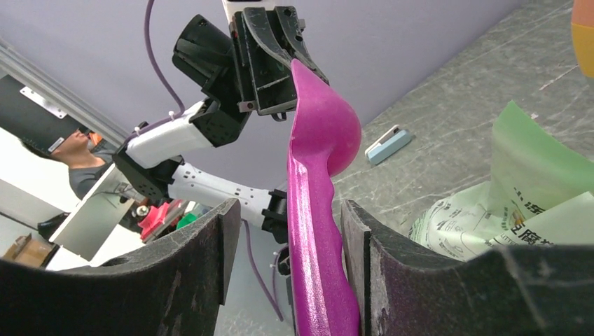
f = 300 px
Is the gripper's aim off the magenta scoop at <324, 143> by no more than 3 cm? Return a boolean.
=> true
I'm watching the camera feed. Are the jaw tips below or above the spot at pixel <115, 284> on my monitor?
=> above
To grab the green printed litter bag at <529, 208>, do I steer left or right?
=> right
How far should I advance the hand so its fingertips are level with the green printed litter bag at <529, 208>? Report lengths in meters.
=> 0.078 m
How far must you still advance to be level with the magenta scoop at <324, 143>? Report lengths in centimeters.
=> 4.1 cm
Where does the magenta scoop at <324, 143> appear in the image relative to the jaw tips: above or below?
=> above
